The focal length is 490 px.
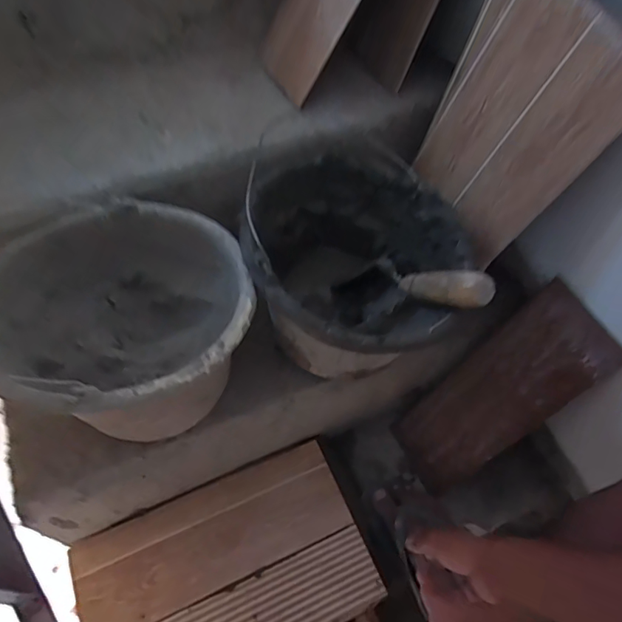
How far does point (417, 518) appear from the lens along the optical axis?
2.472ft

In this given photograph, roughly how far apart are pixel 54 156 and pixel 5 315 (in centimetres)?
21.0

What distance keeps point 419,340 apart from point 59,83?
0.627m

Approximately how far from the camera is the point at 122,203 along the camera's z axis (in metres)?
0.562

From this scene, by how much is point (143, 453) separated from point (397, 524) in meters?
0.405

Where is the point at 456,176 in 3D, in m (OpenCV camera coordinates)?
(0.198, -0.181, 0.657)

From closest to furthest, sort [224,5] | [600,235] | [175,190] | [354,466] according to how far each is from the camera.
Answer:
1. [600,235]
2. [175,190]
3. [224,5]
4. [354,466]

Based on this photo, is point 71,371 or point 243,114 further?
point 243,114

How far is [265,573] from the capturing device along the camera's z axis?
69.4 cm

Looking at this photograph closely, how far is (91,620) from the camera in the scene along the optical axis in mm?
659

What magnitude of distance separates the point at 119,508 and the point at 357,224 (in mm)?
528

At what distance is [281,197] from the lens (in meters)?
0.657

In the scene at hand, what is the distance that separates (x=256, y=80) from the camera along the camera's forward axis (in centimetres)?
72.6

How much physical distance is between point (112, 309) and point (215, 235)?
166mm

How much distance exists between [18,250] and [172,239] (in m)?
0.169

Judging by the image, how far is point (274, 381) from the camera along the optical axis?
2.188 ft

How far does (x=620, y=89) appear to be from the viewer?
1.478ft

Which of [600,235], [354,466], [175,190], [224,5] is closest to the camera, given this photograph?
[600,235]

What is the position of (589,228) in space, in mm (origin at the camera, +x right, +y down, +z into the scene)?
(317, -94, 549)

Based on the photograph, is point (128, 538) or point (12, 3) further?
point (128, 538)

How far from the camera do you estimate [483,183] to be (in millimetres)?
609

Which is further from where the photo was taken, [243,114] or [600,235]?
[243,114]

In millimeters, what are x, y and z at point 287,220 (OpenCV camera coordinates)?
(-32, -125, 672)
